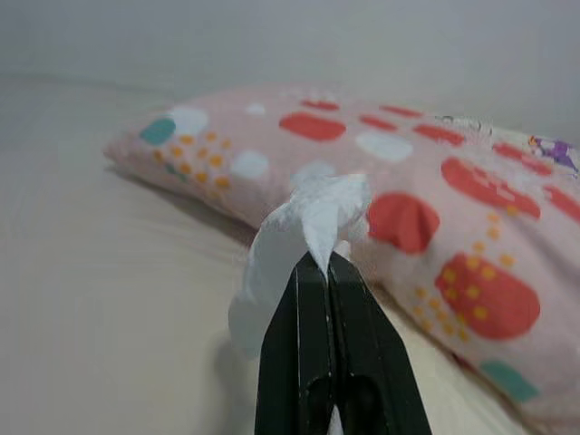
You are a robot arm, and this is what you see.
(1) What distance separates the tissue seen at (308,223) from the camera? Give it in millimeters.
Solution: 110 mm, roughly.
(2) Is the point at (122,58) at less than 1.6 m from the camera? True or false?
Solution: True
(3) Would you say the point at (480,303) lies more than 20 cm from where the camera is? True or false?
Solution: True
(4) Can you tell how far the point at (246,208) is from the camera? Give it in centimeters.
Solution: Depth: 38.4 cm.
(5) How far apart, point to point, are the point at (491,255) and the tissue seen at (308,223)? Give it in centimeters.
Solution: Somewhere around 22.7 cm.
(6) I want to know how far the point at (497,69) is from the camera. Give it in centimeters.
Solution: 82.6 cm.
